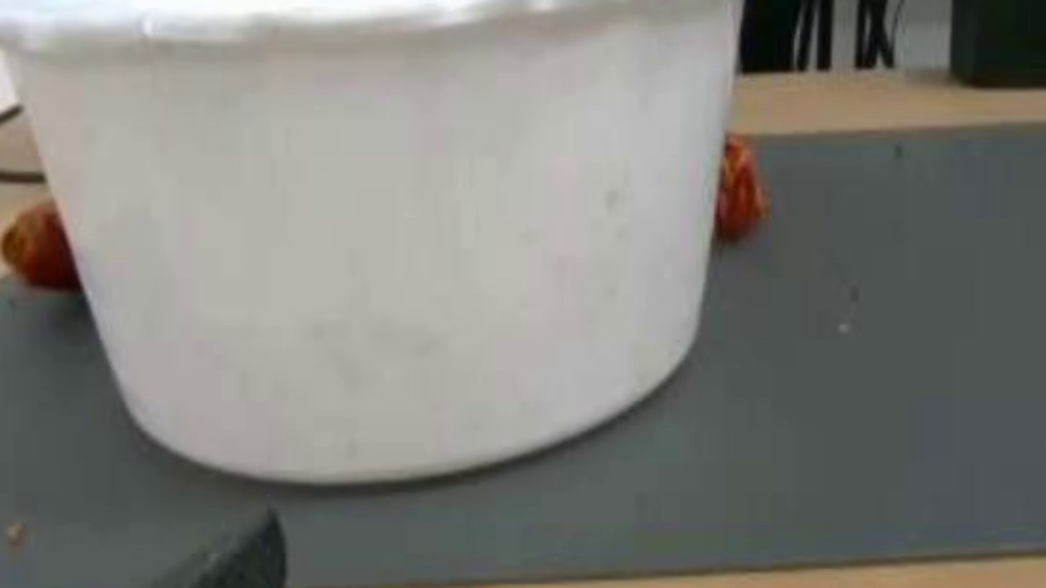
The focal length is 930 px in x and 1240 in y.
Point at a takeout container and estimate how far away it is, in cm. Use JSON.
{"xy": [388, 199], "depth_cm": 20.4}
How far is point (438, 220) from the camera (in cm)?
20.8
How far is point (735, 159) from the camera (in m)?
0.403
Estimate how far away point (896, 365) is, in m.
0.286
